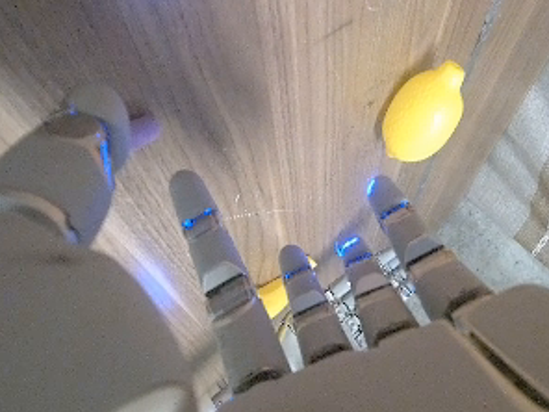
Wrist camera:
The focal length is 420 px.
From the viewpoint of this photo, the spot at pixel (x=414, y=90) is 0.320 meters away.
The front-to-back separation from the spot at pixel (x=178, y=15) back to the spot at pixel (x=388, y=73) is 0.137 meters.
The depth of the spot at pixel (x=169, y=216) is 0.260 meters.
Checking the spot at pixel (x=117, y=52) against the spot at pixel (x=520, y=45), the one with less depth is the spot at pixel (x=117, y=52).
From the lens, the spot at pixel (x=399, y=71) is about 0.324 meters away.
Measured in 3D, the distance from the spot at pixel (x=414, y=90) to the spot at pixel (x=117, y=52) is 0.225 meters.
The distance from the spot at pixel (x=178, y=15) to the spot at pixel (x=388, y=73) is 0.187 meters.
